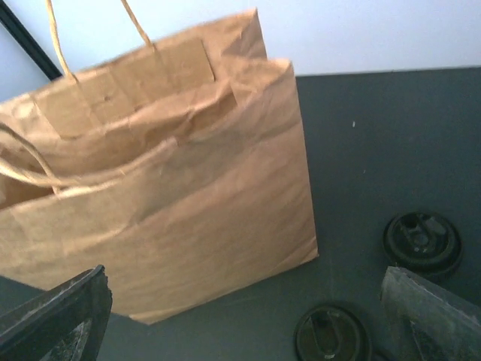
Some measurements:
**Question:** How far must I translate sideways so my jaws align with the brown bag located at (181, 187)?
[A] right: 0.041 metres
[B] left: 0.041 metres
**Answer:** [B] left: 0.041 metres

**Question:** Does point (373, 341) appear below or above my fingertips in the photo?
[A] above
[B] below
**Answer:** [B] below

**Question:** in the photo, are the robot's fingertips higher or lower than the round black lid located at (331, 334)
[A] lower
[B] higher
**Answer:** [B] higher

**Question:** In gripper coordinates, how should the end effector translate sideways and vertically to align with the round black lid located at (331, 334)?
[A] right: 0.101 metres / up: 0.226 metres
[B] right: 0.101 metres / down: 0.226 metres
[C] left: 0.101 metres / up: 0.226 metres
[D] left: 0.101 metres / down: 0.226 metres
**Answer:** [B] right: 0.101 metres / down: 0.226 metres

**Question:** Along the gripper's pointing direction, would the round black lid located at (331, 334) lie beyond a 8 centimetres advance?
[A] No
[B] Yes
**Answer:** [B] Yes

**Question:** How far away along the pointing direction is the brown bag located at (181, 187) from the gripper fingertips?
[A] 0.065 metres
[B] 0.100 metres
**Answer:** [B] 0.100 metres

